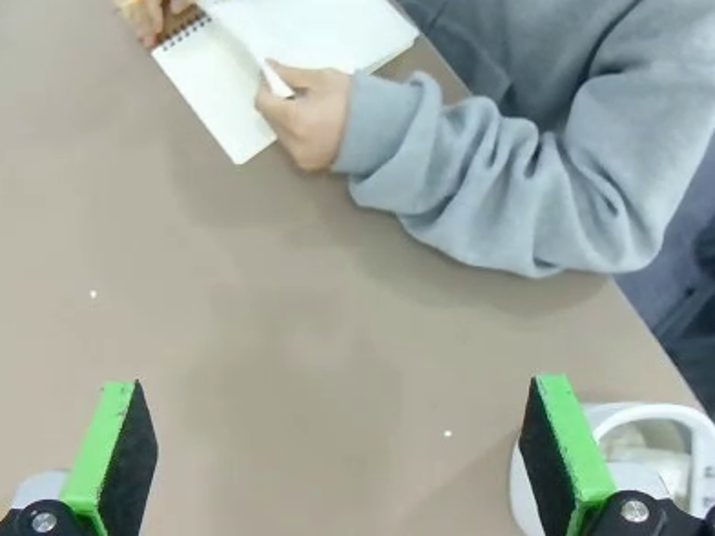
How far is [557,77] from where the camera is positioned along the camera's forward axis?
585 mm

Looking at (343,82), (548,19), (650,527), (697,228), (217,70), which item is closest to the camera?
(650,527)

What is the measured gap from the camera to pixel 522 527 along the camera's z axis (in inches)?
20.96

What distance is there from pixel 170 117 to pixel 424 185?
0.240 meters

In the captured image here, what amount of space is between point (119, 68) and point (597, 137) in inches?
16.96

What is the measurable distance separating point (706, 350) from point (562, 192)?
3.237 ft

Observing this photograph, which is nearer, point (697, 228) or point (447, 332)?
point (447, 332)

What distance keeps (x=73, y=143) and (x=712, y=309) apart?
143.7cm

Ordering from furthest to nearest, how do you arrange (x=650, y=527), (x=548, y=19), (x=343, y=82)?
(x=548, y=19)
(x=343, y=82)
(x=650, y=527)

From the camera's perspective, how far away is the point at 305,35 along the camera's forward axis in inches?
23.60

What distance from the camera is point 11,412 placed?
0.512m

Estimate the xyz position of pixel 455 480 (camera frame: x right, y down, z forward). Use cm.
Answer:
(8.2, 18.3, 54.5)

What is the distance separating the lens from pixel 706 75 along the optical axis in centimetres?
44.0

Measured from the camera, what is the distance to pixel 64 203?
54.8 cm

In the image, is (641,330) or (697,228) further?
(697,228)

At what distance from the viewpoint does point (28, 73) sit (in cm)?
56.4

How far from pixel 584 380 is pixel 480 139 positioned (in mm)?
240

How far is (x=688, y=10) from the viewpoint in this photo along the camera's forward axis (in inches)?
16.99

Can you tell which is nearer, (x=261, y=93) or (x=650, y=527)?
(x=650, y=527)

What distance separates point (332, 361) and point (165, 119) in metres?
0.261

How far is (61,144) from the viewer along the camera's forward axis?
1.825 ft

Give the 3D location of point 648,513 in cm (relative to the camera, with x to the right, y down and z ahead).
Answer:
(4.4, 3.8, 9.1)

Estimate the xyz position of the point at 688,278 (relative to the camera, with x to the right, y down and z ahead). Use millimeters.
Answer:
(872, 34, 1604)
